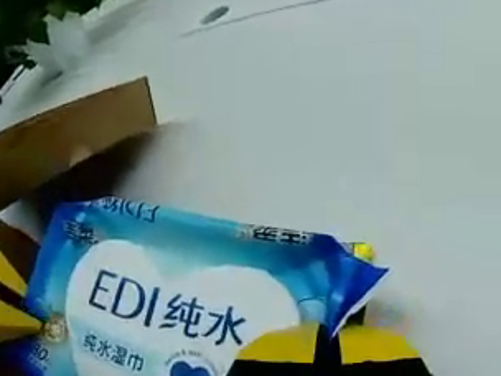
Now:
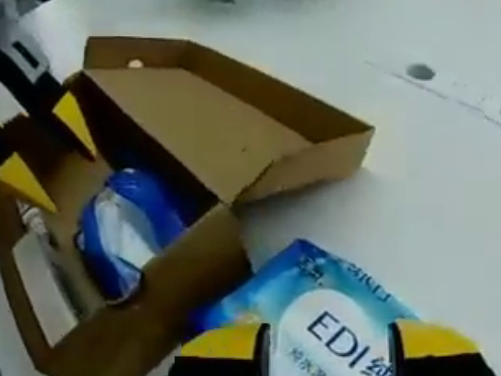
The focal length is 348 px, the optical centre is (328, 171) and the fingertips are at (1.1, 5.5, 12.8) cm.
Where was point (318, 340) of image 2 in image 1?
[103, 311]
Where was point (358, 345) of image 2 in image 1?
[145, 293]
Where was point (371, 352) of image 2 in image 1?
[163, 294]
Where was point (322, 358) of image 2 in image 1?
[115, 332]
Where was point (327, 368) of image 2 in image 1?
[125, 342]
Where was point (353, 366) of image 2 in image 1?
[150, 323]
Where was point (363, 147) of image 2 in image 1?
[147, 98]
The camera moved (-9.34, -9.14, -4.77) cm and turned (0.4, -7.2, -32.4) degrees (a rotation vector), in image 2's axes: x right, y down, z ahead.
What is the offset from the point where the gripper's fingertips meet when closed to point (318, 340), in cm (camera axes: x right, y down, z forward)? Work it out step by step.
In image 1: (103, 311)
Lens distortion: too large to triangulate
Depth: about 18.5 cm
Right of the camera: about -0.5 cm
Down from the camera: about 9.8 cm
From the fingertips = (right, down, depth) - fingertips = (-0.5, 9.8, 18.5) - (1.1, 5.5, 12.8) = (-1.6, 4.3, 5.7) cm
Between the fingers? no
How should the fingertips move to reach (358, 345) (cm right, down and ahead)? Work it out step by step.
In image 1: (145, 293)
Lens distortion: too large to triangulate
Depth: about 18.4 cm
Right of the camera: about 1.8 cm
Down from the camera: about 10.1 cm
From the fingertips = (right, down, depth) - fingertips = (1.8, 10.1, 18.4) - (1.1, 5.5, 12.8) = (0.7, 4.6, 5.6) cm
Between the fingers? no
